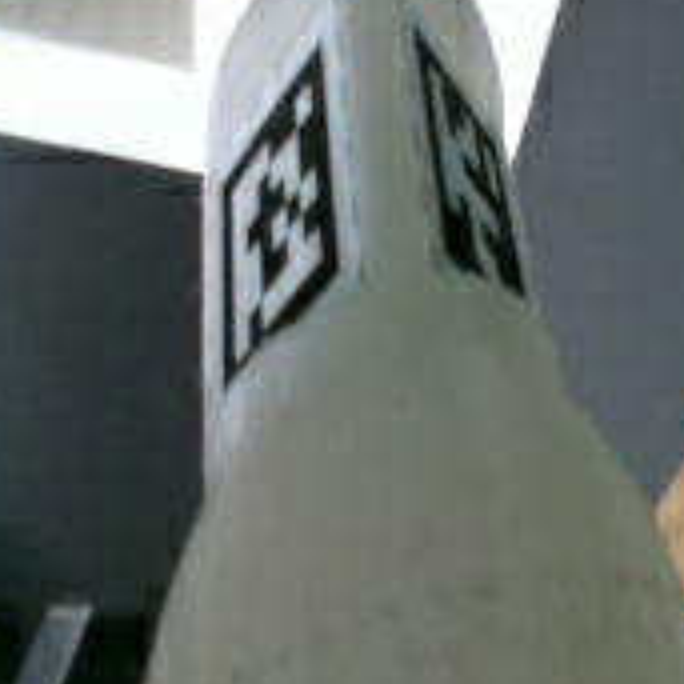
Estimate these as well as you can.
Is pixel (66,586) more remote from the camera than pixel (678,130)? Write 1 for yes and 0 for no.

1

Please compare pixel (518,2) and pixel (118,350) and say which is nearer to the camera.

Pixel (518,2)

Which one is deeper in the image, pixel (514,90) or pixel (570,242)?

Pixel (570,242)

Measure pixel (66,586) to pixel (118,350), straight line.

4.7 inches

